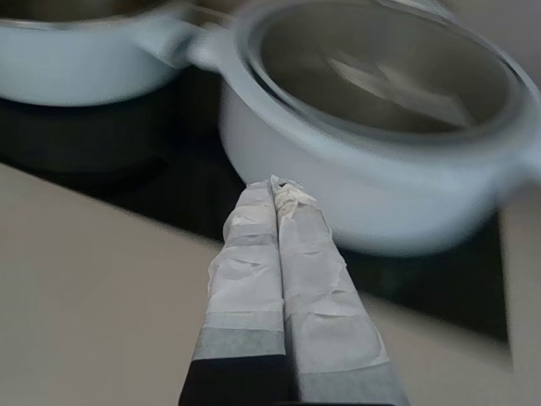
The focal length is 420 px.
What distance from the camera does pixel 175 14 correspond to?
47.1 centimetres

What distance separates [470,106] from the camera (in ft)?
1.510

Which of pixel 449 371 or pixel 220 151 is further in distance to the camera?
pixel 220 151

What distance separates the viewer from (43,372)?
30.2 cm

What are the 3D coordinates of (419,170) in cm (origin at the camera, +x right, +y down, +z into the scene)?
(10.9, -2.4, 31.8)

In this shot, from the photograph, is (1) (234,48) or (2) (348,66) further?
(2) (348,66)

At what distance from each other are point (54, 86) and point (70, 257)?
0.683 ft

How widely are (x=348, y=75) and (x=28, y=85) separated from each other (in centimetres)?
36.8

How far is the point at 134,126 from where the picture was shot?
48.9cm

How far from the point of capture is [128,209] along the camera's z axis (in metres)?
0.410

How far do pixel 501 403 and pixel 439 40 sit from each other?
0.376 m

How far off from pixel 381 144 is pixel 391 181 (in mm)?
30

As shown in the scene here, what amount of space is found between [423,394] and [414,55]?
14.55 inches

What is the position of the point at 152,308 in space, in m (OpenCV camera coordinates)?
(-0.101, 0.090, 0.351)

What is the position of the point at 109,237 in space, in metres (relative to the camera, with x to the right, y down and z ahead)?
(-0.154, 0.033, 0.391)

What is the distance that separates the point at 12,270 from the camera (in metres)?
0.352

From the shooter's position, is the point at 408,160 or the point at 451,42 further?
the point at 451,42

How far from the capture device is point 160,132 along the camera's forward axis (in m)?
0.486

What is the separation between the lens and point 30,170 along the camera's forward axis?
419 mm

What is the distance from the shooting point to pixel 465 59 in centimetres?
47.6

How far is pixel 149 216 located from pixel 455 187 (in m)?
0.273
